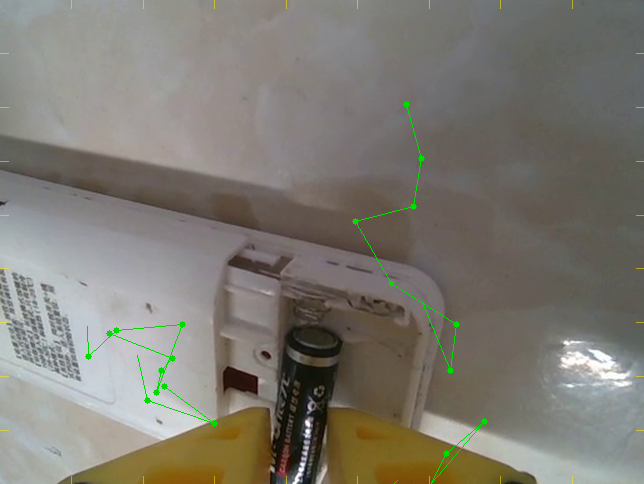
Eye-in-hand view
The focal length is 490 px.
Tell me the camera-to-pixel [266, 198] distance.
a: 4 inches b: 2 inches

a: 4 inches

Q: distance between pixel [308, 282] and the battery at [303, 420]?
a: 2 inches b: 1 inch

b: 1 inch

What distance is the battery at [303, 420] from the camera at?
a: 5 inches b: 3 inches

b: 3 inches

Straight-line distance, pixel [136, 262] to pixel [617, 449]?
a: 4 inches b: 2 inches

a: 4 inches

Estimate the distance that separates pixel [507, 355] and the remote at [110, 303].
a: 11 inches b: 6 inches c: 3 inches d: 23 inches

c: 3 inches

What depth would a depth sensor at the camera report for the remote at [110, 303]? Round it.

4 inches.

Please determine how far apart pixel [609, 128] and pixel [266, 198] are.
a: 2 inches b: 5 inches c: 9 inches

a: 2 inches

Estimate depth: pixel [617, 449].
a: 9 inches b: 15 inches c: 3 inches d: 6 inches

c: 3 inches

